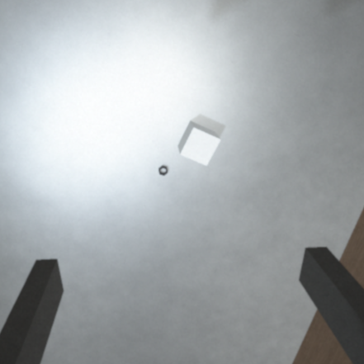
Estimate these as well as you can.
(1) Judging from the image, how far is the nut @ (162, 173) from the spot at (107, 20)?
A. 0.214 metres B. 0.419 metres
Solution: A. 0.214 metres
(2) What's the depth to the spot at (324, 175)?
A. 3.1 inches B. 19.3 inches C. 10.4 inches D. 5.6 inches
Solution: B. 19.3 inches
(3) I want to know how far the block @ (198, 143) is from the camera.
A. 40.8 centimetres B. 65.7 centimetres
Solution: A. 40.8 centimetres
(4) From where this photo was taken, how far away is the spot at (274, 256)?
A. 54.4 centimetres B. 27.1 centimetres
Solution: A. 54.4 centimetres
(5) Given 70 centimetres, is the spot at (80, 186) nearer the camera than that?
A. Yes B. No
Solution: A. Yes
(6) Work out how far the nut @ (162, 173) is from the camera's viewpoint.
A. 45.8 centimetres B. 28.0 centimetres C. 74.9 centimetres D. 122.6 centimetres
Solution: A. 45.8 centimetres
